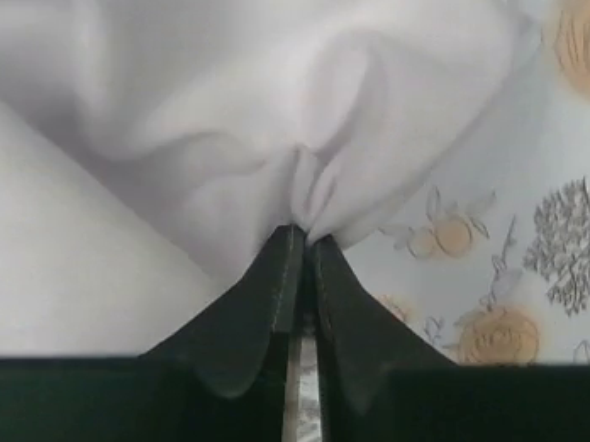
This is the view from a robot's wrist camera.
### Distance, the spot at pixel [243, 320] to the spot at pixel [122, 17]? Measure in m.
0.126m

### Which is at less depth: the spot at pixel [148, 16] or the spot at pixel [509, 415]?
The spot at pixel [509, 415]

### Not the pixel distance, the real one: how far is the spot at pixel [148, 16] from the spot at pixel [129, 154]? Measure in m.
0.042m

### Which is farther out, the spot at pixel [200, 175] or the spot at pixel [428, 14]?
The spot at pixel [200, 175]

### What is the depth value of the spot at pixel [129, 154]? Measure in m.
0.200m

### Say how far the spot at pixel [509, 415] is from the spot at pixel [428, 14]. Measure in m.
0.145m

### Give the depth of the spot at pixel [122, 17] relative to the camera. Measure in m.
0.188m

### From the camera, how far is the spot at pixel [243, 320]? Measure in m.
0.094m

